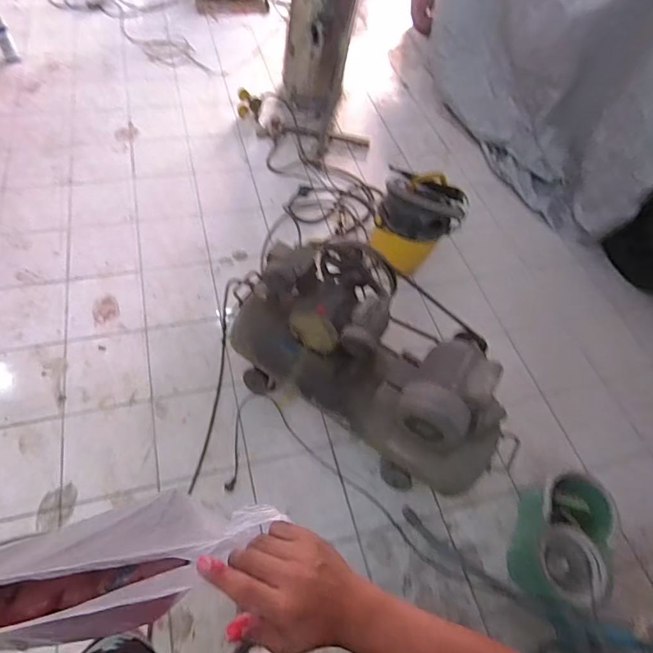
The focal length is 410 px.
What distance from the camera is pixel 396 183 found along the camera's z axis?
179.9cm

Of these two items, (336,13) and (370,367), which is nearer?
(370,367)

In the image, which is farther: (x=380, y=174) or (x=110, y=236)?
(x=380, y=174)

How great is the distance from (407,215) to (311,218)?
607 millimetres

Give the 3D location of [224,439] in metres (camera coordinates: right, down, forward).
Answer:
(-0.374, 0.408, 1.478)

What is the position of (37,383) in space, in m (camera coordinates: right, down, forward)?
(-1.092, 0.217, 1.466)

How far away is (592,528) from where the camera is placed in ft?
4.726

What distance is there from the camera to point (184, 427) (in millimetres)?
1476

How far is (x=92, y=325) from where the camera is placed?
1630 millimetres

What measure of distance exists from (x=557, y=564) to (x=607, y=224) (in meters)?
1.591

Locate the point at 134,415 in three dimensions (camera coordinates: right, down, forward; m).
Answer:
(-0.712, 0.327, 1.470)

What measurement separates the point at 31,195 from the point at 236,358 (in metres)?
1.438

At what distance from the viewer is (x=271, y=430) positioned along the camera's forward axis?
152.4 cm

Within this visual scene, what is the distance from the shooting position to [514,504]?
4.965 ft

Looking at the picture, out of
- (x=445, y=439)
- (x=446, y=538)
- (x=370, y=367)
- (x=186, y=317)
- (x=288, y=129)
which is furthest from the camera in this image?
(x=288, y=129)

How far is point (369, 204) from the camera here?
2260 millimetres

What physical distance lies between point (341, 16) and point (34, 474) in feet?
7.623

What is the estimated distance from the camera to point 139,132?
7.729 ft

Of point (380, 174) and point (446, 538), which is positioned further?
point (380, 174)

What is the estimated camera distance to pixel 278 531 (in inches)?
15.49

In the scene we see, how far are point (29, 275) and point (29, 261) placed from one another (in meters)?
0.087

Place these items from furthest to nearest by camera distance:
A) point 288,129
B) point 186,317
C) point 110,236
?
point 288,129 → point 110,236 → point 186,317

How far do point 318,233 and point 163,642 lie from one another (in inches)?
67.98
